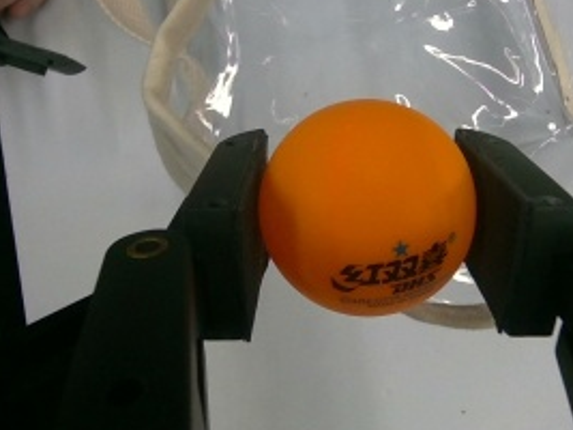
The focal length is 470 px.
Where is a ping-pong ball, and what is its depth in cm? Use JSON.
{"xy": [368, 196], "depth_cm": 8.3}
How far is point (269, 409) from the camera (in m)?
0.313
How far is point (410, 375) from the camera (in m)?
0.305
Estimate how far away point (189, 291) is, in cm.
6.5
